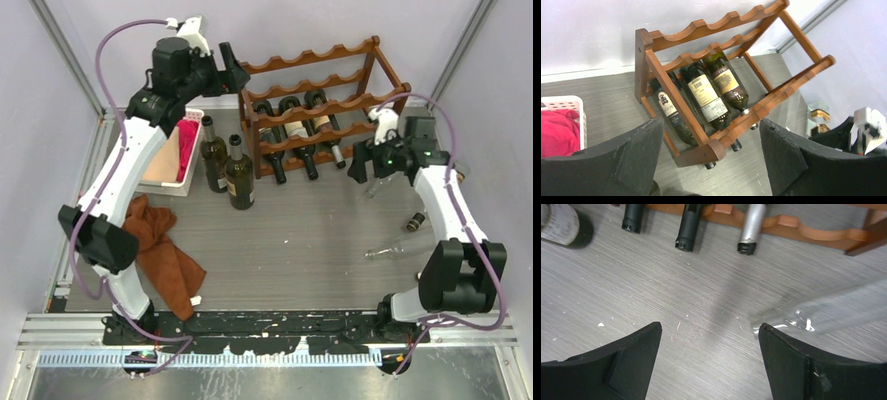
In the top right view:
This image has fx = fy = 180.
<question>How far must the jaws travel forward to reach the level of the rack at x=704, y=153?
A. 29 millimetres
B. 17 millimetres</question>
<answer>A. 29 millimetres</answer>
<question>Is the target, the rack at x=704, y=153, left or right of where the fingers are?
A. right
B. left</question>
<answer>B. left</answer>
